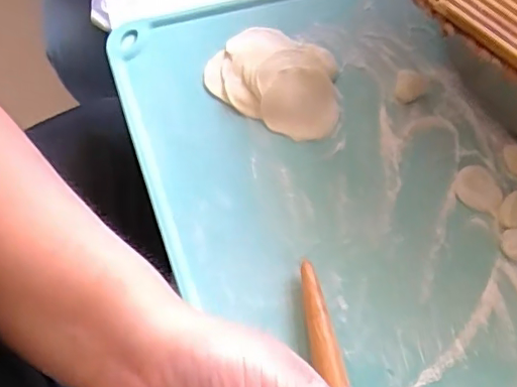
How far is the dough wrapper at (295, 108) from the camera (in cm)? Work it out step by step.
Edge pixels: (260, 104), (339, 104)
Physical size ≈ 6.3 cm
Size in the image = 339 - 260 = 79 px
Focal length ≈ 570 px
Depth = focal length * physical size / size in the image = 570 * 6.3 / 79 = 45.5 cm
